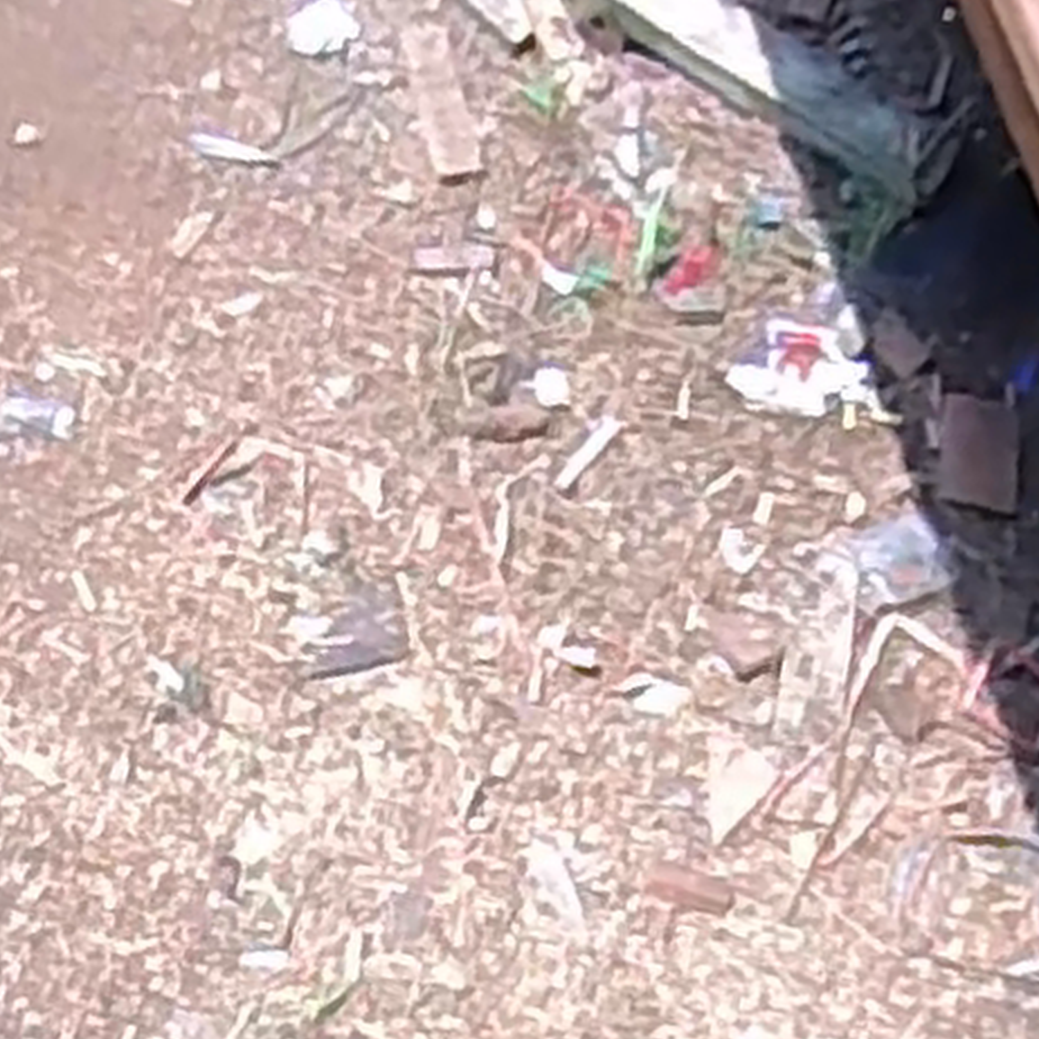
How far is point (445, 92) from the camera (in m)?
1.319
